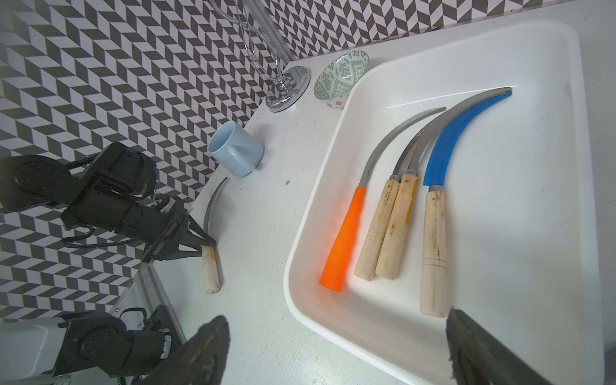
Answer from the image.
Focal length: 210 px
Which way across the photo must the white tray at column 523, row 265 be dragged so that it reaches the grey-bladed sickle at column 414, row 119? Answer right or left.
Answer: Left.
Keeping the orange-handled sickle at column 332, row 277 where it is, which way must the blue-bladed sickle at column 433, row 297 be moved to reach it, right or left?
Answer: Left.
Does the white tray at column 523, row 265 have to move farther from or closer to the camera to get to the grey-bladed sickle at column 414, row 119?
Answer: Farther.
Judging by depth from the camera, is the grey-bladed sickle at column 414, row 119 closer or farther than the blue-bladed sickle at column 433, row 297?
Answer: Farther.
